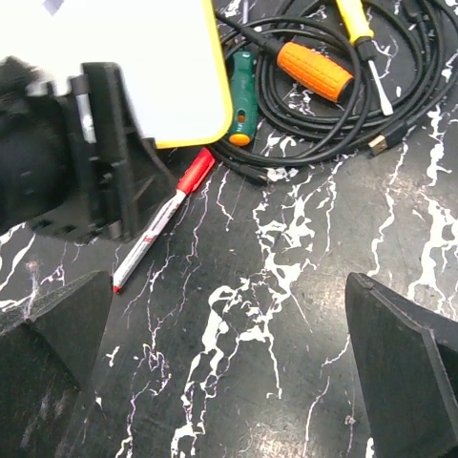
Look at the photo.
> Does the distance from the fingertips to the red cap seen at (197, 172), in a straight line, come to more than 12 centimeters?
yes
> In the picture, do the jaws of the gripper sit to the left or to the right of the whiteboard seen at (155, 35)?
right
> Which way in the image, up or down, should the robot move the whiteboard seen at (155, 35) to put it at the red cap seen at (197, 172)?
down
